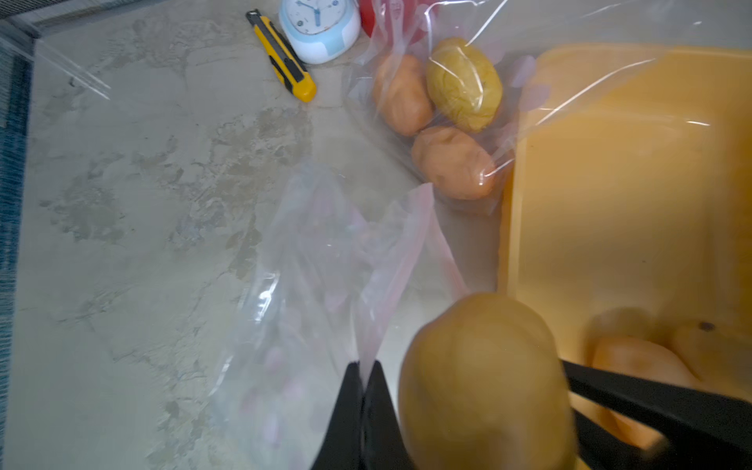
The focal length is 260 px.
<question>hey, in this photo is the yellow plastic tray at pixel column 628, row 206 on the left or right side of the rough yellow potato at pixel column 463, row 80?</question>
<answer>Right.</answer>
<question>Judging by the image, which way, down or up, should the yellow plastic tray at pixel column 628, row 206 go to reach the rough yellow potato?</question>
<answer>Up.</answer>
